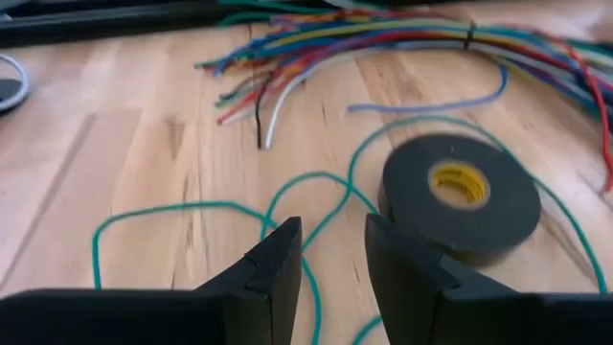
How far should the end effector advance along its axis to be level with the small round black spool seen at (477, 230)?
2.9 centimetres ahead.
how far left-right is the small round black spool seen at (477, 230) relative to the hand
About 6.8 centimetres to the right, I think.
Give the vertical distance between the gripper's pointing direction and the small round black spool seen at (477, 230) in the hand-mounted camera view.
Around 1.7 centimetres down, I think.
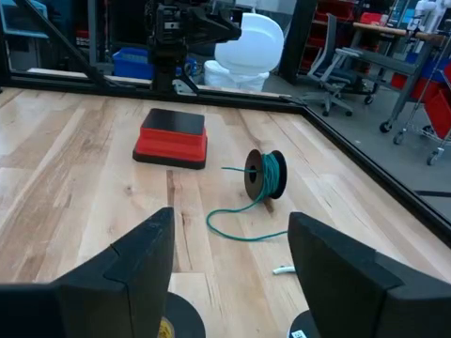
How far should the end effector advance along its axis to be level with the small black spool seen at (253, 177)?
29.5 centimetres ahead.
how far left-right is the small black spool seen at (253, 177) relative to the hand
About 5.5 centimetres to the right, I think.
